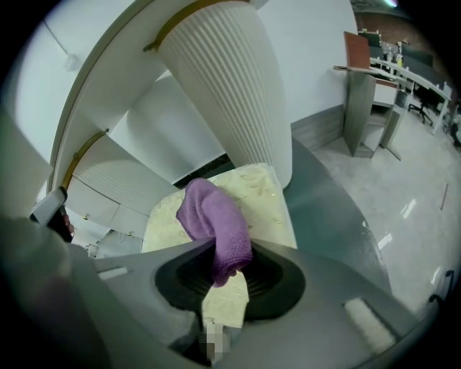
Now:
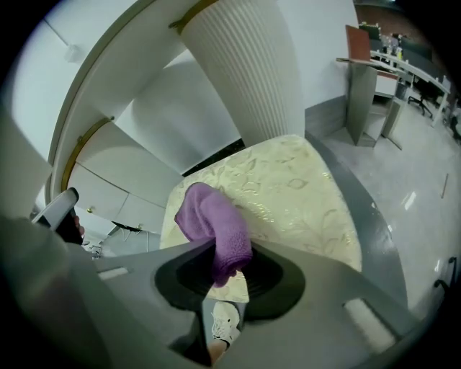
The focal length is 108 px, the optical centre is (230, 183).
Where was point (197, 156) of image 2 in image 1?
[189, 166]
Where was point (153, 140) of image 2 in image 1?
[148, 150]
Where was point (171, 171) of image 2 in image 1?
[162, 182]
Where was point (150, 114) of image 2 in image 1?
[144, 125]
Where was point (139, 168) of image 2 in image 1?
[130, 180]
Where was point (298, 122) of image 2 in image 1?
[281, 140]
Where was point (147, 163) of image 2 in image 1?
[137, 175]
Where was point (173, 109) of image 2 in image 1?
[165, 120]
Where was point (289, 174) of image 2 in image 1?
hidden
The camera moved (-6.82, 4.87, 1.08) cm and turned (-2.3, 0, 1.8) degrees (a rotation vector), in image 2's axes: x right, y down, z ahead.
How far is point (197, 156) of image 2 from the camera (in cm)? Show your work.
In image 1: (189, 166)
Lens distortion: small
Corrected for the turn = (189, 166) rotated by (2.3, 0, -1.8) degrees = (188, 163)
Disparity in x = 188 - 197 = -9 px, too small to triangulate
Depth ~ 82.9 cm
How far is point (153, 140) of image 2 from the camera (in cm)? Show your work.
In image 1: (148, 150)
Lens distortion: too large to triangulate
Depth ~ 63.3 cm
